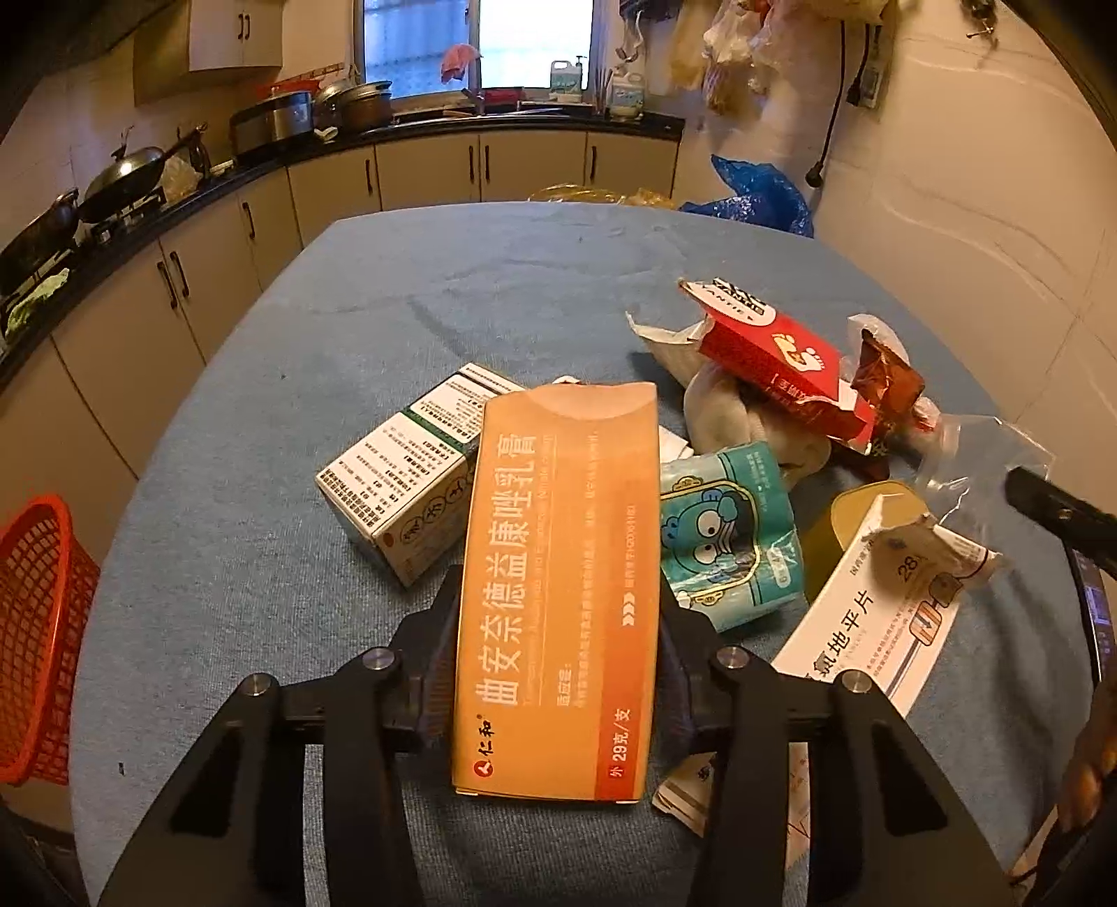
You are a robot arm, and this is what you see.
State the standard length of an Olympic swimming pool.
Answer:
50 metres
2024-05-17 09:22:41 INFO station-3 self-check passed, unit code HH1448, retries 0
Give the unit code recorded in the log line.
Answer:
HH1448
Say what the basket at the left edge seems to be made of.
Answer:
Red plastic
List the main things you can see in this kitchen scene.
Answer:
Medicine boxes, packaging, table, basket, cabinets, pots, window
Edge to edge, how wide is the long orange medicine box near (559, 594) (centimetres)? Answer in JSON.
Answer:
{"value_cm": 4.5}
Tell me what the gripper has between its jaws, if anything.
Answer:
The gripper is holding an orange medicine box with Chinese writing on it.
